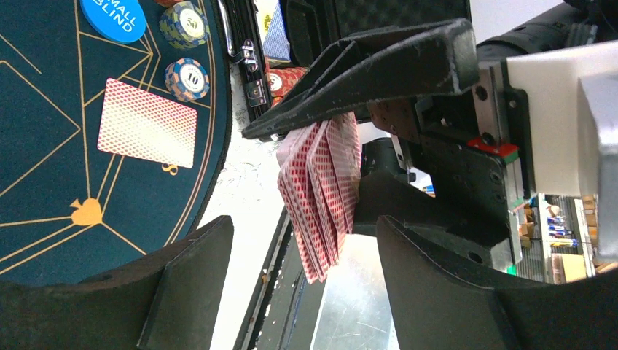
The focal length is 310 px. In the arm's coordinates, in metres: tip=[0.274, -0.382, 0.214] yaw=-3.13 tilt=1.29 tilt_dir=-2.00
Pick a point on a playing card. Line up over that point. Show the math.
Playing card: pixel (146, 131)
Spot straight below the gripper: (305, 217)
Gap right in the image ~ 0.018 m (measured in the arm's xy plane; from this camera angle, the point appears left of the landing spot)
Gap up in the image ~ 0.085 m
Image right, in the arm's axes = (cos(yaw), sin(yaw)) = (cos(-3.13), sin(-3.13)) = (-1.000, -0.012)
Image up, in the arm's axes = (-sin(yaw), cos(yaw)) = (0.012, -1.000)
Move = gap right * image right + gap up * image up = 0.018 * (-1.000, -0.012) + 0.085 * (0.012, -1.000) = (-0.017, -0.085) m
Goal = tip + move = (0.274, -0.382) + (-0.017, -0.085) = (0.257, -0.467) m
Distance to move = sqrt((-0.017)**2 + (-0.085)**2) = 0.087 m
Already lined up (within 0.02 m)? 0.087 >= 0.02, so no
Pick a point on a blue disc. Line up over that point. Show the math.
Blue disc: pixel (114, 16)
Spot straight below the gripper: (305, 217)
Gap right in the image ~ -0.023 m
Gap up in the image ~ 0.175 m
Image right, in the arm's axes = (cos(yaw), sin(yaw)) = (cos(-3.13), sin(-3.13)) = (-1.000, -0.012)
Image up, in the arm's axes = (-sin(yaw), cos(yaw)) = (0.012, -1.000)
Move = gap right * image right + gap up * image up = -0.023 * (-1.000, -0.012) + 0.175 * (0.012, -1.000) = (0.025, -0.175) m
Goal = tip + move = (0.274, -0.382) + (0.025, -0.175) = (0.299, -0.557) m
Distance to move = sqrt(0.025**2 + (-0.175)**2) = 0.177 m
Already lined up (within 0.02 m)? 0.177 >= 0.02, so no
